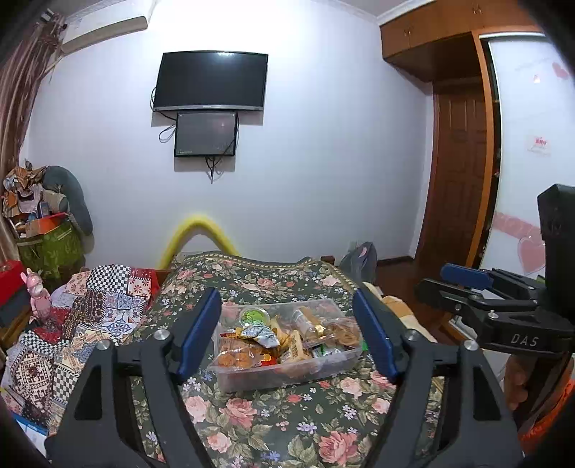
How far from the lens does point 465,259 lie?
1.50 m

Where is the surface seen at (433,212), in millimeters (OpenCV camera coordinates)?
(1470, -205, 1880)

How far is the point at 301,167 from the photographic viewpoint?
154.6 centimetres

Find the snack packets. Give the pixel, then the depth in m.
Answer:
(237, 355), 0.269 m

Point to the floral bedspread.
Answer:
(273, 425)

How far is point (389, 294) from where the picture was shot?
5.590 feet

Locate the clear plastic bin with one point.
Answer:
(287, 370)

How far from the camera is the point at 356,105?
4.949 feet

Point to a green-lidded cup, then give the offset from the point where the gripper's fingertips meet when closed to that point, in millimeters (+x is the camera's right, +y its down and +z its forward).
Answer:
[254,316], offset (-63, 124, 263)

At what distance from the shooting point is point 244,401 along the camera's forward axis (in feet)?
0.89

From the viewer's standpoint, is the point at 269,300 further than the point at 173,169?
No

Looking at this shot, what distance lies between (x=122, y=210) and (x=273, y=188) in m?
1.11

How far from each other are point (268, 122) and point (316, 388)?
1481 millimetres

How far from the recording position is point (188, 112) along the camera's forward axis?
3.695ft

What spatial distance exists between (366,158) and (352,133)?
24.5cm

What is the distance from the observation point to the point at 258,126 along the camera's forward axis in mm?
1359

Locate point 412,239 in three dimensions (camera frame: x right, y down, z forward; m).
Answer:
(1.377, 0.074, 2.183)

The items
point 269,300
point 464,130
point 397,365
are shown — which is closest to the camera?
point 397,365

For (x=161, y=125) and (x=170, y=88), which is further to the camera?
(x=161, y=125)

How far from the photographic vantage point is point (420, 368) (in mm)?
61

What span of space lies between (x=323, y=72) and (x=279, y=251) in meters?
1.45
